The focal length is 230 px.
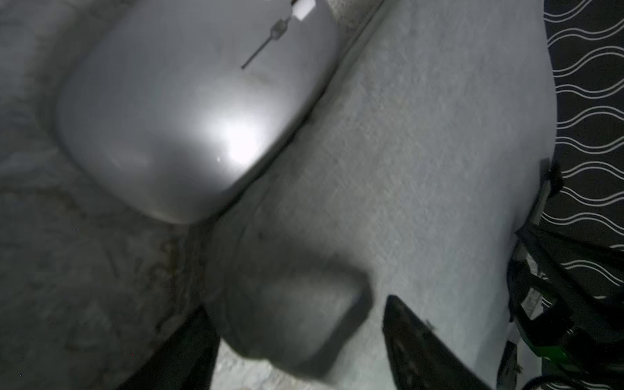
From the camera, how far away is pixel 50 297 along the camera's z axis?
0.218 ft

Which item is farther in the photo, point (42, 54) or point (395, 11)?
point (395, 11)

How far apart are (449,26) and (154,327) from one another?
0.18 metres

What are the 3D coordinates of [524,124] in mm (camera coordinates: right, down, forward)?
(180, -56, 198)

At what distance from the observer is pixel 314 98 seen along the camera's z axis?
0.09 metres

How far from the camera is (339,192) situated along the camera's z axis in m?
0.09

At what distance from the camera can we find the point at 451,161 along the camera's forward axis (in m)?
0.13

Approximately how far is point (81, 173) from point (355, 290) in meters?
0.10

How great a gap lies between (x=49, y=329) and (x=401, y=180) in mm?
132

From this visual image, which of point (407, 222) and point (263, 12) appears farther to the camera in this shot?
point (407, 222)

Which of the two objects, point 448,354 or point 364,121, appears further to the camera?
point 364,121

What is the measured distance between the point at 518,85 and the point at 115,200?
26.3 cm

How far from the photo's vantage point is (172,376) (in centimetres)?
6.6

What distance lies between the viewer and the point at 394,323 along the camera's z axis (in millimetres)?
90

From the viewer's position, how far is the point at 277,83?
81 millimetres

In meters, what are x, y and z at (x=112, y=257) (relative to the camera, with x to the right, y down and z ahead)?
(-0.065, 0.019, 0.074)

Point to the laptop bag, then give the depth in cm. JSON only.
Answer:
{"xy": [424, 147], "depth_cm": 11.3}

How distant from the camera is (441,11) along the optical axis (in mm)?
111

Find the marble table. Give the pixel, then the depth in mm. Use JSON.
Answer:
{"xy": [50, 272], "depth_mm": 66}

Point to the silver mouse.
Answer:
(192, 104)
